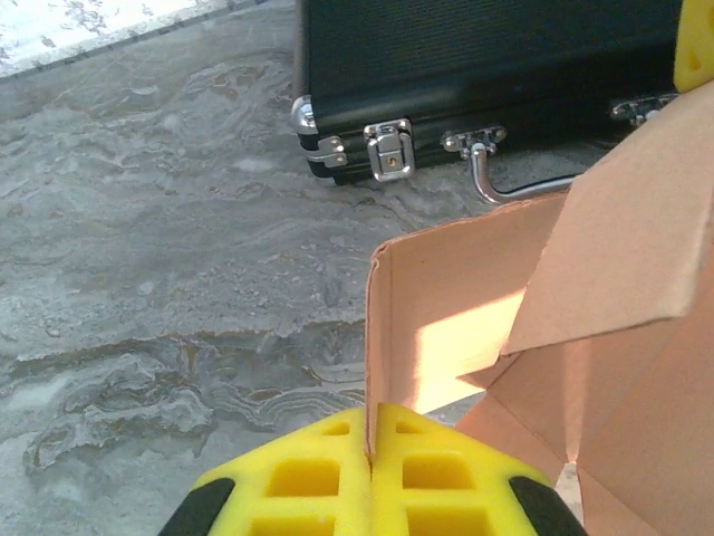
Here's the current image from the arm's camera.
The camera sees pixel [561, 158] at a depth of 270 mm.
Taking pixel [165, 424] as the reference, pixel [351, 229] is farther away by 47 mm.
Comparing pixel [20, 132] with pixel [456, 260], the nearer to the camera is pixel [456, 260].
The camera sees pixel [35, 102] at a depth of 442 mm.
